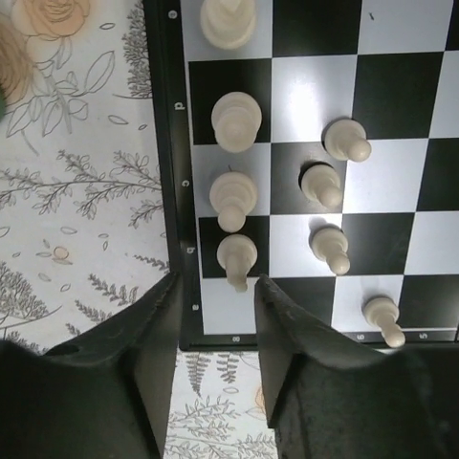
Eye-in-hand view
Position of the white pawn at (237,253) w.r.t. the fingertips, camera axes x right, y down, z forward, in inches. (0.3, -0.4, 0.4)
